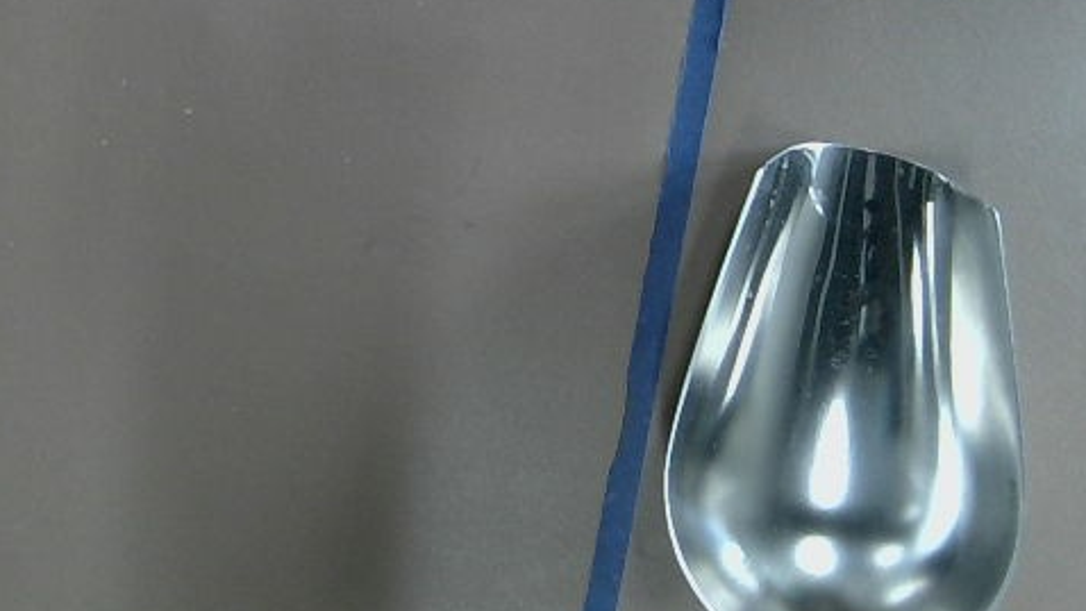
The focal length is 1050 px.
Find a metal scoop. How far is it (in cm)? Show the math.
Location: (846, 471)
Edges: (673, 427), (1018, 427)
Size in pixels = 1018 − 673 = 345 px
Real size ≈ 9.9 cm
Depth = focal length × real size ÷ size in pixels = 1050 × 9.9 ÷ 345 = 30.1 cm
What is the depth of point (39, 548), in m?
0.347
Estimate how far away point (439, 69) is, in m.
0.334
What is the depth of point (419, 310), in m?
0.336
